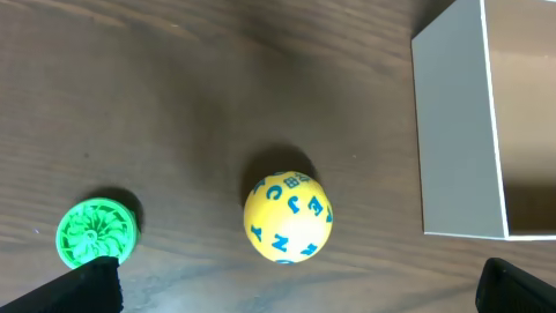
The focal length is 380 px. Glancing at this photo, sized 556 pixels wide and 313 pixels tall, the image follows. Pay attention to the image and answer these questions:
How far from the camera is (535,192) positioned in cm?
35.3

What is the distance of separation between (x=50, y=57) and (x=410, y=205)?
1.077 ft

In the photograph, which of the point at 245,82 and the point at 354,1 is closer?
the point at 245,82

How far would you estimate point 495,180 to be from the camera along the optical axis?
0.789 feet

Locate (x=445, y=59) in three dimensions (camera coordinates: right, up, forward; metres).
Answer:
(0.138, 0.080, 0.301)

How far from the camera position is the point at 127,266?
0.29 meters

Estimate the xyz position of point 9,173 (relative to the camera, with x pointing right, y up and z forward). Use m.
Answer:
(-0.200, -0.013, 0.288)

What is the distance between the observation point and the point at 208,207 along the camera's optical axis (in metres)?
0.31

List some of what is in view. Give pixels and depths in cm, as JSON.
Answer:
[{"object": "ball", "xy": [288, 218], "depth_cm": 25.2}, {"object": "green disc", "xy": [96, 230], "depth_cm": 26.5}]

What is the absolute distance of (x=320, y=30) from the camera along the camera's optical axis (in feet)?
1.14

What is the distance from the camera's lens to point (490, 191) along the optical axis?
0.25 metres

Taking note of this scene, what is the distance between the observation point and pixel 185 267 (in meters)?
0.30

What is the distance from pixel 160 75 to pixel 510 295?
0.29 meters

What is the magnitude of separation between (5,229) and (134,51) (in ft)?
0.54

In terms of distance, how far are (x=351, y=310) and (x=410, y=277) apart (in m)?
0.06

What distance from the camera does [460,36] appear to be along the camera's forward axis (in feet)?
0.92

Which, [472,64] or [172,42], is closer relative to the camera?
[472,64]

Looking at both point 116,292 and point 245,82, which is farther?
point 245,82
